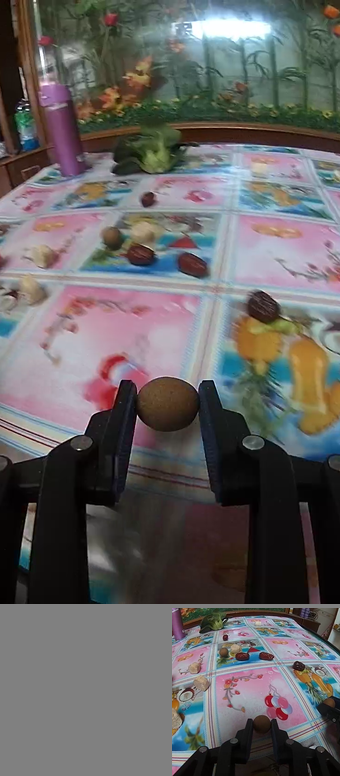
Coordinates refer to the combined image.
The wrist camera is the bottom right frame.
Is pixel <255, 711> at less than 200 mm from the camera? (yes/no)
Yes
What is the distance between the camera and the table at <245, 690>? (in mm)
The depth is 160 mm.
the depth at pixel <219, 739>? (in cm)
I'd estimate 10.8 cm.
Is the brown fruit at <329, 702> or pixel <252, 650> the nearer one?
The closer one is the brown fruit at <329, 702>.
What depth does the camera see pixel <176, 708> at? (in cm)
Maybe 13.2 cm.
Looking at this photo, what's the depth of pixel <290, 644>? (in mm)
289 mm.
